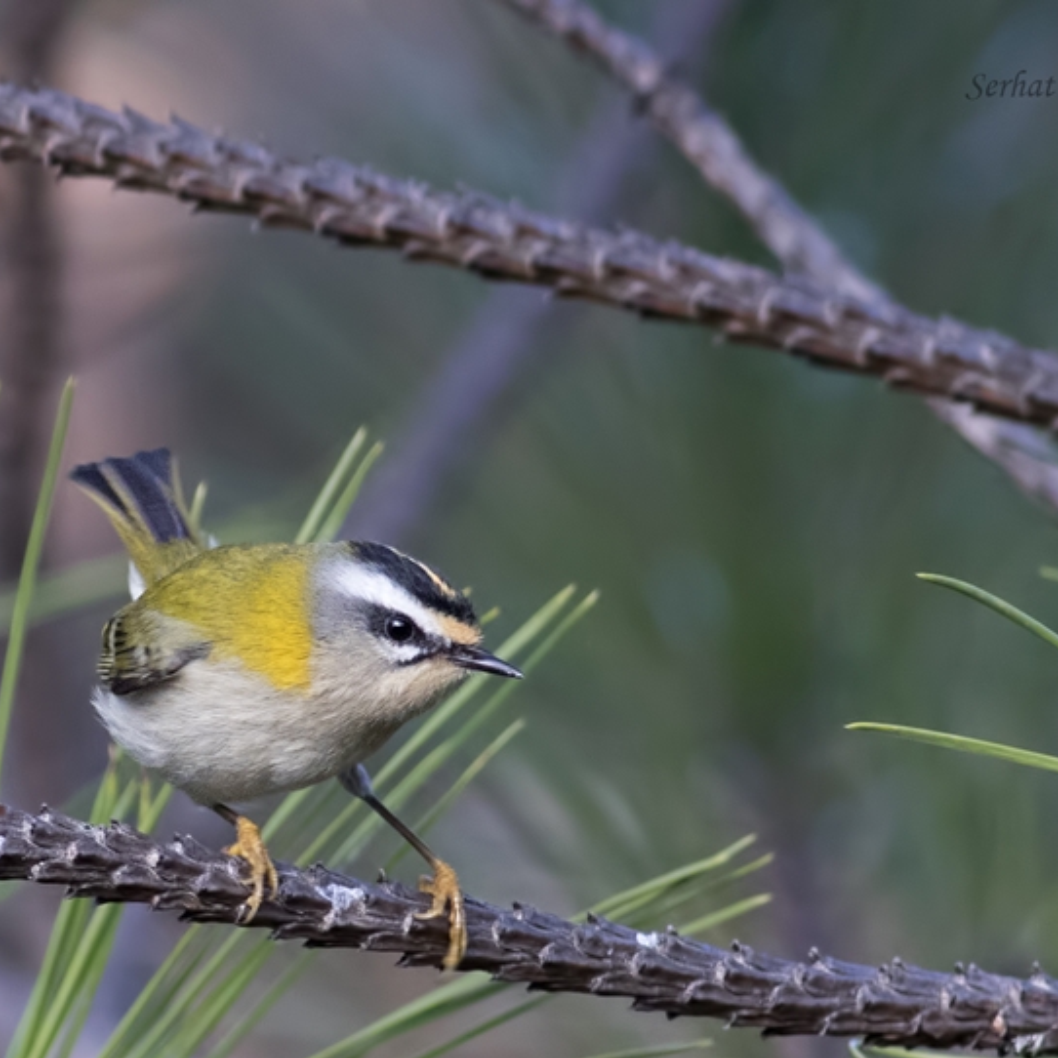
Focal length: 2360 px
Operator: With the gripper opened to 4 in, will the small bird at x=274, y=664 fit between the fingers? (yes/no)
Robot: Yes
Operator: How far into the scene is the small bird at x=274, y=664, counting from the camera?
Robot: 29.9 cm
